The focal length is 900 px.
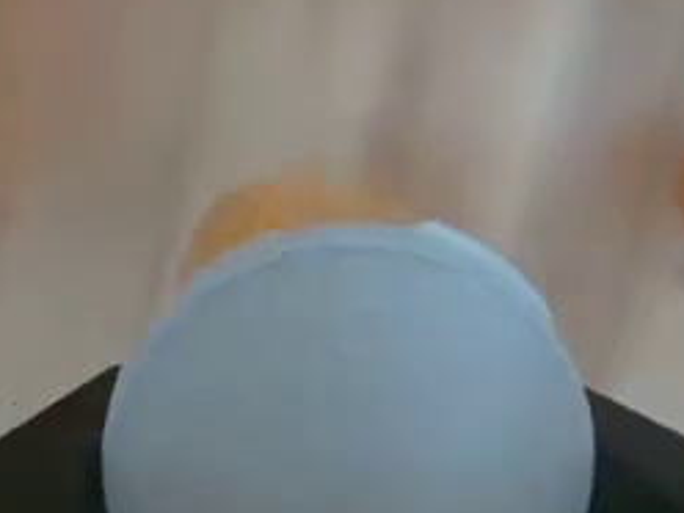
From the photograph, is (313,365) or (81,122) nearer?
(313,365)

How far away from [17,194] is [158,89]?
4.7cm

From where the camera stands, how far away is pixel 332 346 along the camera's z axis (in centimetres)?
8.0

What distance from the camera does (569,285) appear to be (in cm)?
24.8

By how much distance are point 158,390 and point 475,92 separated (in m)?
0.173

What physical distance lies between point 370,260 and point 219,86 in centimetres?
15.9

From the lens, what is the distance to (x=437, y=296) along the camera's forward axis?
0.266ft

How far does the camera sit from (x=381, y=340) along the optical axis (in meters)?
0.080

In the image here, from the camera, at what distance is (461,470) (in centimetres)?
8.2

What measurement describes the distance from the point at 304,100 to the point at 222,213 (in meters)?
0.036

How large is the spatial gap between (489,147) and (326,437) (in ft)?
0.555

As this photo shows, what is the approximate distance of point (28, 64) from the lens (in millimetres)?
223

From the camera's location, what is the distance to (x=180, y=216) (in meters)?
0.234

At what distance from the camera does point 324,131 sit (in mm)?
234

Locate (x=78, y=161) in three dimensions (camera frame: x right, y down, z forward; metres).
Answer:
(-0.069, -0.025, 0.229)

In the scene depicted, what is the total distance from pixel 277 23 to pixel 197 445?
0.167 m

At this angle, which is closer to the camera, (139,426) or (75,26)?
(139,426)

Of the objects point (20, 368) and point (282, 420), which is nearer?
point (282, 420)

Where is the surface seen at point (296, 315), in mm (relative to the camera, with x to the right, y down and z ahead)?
(-4, 5, 80)

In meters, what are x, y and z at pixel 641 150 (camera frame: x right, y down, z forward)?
(0.077, -0.028, 0.243)

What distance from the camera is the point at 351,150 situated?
235mm
